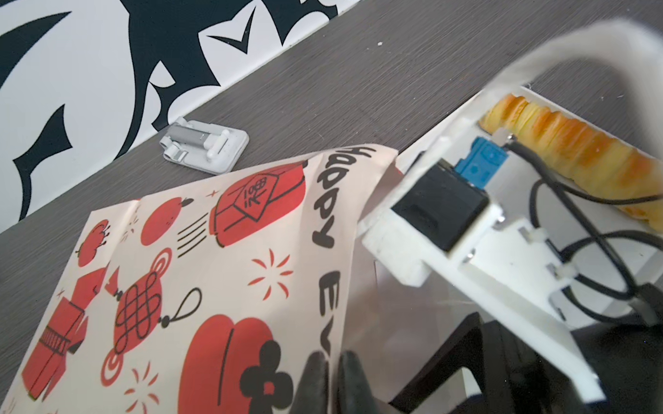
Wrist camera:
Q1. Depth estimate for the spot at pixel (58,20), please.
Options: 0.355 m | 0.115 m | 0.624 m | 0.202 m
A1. 0.355 m

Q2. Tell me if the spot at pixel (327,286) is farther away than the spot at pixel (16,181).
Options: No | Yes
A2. No

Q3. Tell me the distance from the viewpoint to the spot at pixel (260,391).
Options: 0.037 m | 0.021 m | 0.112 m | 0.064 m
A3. 0.112 m

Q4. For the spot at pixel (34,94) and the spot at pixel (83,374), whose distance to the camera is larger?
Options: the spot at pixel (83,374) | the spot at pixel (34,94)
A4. the spot at pixel (34,94)

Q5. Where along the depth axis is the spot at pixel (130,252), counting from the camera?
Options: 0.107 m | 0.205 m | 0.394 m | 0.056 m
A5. 0.205 m

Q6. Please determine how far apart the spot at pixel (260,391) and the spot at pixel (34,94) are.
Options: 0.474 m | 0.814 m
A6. 0.474 m

